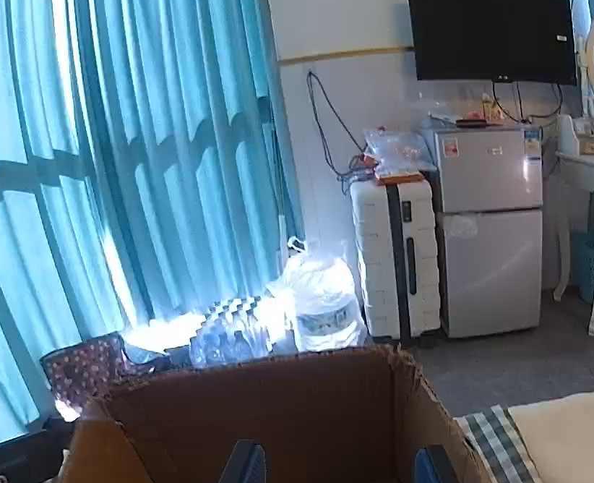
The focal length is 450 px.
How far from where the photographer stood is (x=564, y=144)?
1610mm

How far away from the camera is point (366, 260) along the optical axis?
156.5 cm

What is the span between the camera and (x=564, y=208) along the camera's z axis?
1.76 meters

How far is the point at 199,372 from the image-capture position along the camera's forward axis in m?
0.29

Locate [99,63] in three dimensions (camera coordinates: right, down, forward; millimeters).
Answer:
(-928, -880, 1855)

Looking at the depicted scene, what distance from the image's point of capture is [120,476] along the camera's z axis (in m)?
0.27

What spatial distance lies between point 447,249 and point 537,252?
0.37 m

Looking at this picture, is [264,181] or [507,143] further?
[264,181]

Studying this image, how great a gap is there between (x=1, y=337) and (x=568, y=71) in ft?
7.90

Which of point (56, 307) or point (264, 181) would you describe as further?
point (264, 181)

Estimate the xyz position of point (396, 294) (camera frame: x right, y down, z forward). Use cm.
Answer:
(35.9, 18.8, 158.4)

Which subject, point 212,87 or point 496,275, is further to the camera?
point 212,87

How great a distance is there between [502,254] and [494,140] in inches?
16.59

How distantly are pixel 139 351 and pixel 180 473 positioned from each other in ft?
5.28

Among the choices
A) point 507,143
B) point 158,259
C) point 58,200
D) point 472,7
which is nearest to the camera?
point 507,143

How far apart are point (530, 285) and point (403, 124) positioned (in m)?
0.83

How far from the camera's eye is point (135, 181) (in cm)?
203.3

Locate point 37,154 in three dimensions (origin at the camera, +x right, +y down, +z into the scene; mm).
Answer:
(-1052, -406, 1587)

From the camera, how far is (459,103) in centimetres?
174.6

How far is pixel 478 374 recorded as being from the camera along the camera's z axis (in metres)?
1.41

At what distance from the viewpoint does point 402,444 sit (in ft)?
0.98

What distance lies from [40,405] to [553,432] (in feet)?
5.36

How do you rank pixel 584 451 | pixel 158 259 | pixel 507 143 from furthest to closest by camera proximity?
pixel 158 259
pixel 507 143
pixel 584 451
